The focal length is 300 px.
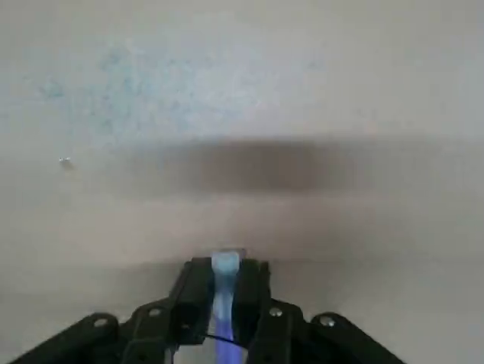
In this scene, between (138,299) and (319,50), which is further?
(138,299)

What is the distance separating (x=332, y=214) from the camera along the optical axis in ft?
0.552

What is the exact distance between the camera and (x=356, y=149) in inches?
6.34

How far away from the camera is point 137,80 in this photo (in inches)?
6.27

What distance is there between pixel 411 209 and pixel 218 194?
110 mm

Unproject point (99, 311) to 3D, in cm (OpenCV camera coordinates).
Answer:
(-9.0, 8.2, 18.5)

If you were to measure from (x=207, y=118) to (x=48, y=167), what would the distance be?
97 millimetres

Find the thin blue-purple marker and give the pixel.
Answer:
(225, 277)

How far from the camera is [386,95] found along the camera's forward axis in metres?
0.155

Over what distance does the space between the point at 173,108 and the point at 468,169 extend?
6.53 inches

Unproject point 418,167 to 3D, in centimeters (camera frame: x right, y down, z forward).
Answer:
(9.8, -0.8, 16.1)

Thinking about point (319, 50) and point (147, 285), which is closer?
point (319, 50)

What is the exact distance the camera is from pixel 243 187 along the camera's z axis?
16.7 cm

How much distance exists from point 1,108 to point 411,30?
224 millimetres

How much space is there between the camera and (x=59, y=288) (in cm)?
18.3

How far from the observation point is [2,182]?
17.3 cm

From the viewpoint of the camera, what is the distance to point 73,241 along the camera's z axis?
17.7cm
